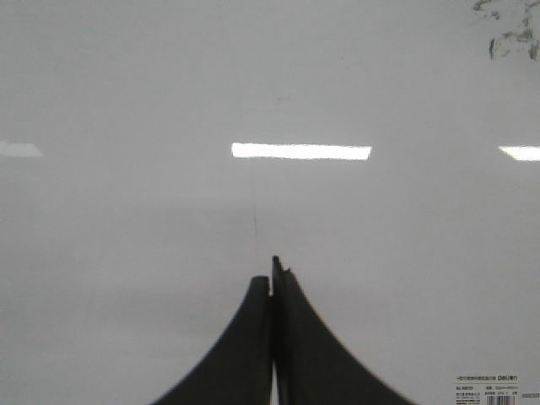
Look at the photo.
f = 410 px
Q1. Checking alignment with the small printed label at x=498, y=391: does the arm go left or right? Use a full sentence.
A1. To grasp the small printed label at x=498, y=391, the jaws have to slide right.

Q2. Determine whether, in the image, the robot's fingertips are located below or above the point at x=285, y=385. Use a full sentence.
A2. In the image, the robot's fingertips are above the point at x=285, y=385.

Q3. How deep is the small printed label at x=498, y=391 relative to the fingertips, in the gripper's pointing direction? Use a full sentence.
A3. In the gripper's forward direction, the gap from the tips to the small printed label at x=498, y=391 measures 12.7 centimetres.

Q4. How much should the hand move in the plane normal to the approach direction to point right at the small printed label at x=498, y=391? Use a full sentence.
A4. The in-plane displacement from the gripper axis to the small printed label at x=498, y=391 amounts to 15.6 centimetres to the right and 16.0 centimetres down.

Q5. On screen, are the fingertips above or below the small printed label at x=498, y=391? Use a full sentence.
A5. The fingertips appear above the small printed label at x=498, y=391 in the image.

